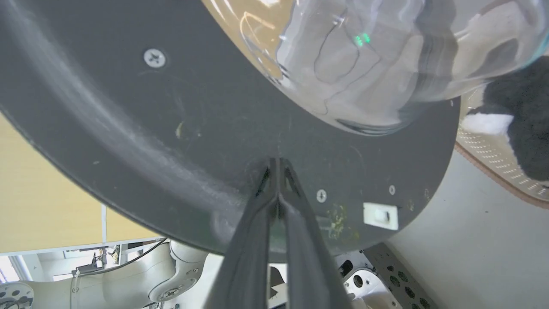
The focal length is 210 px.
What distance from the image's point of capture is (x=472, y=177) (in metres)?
0.444

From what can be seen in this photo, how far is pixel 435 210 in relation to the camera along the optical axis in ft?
1.635

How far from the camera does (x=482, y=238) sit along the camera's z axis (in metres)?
0.420

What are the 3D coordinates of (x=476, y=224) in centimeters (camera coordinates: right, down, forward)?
(43.5, 15.6, 43.1)

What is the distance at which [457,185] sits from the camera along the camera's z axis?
1.528 feet

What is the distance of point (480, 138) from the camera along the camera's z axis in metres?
0.371

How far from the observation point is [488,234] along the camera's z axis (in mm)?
413

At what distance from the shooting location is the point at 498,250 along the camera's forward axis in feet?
1.300

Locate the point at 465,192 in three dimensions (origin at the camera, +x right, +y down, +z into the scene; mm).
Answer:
(427, 90, 453)

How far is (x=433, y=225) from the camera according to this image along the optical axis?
497 millimetres

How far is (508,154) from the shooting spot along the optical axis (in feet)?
1.122
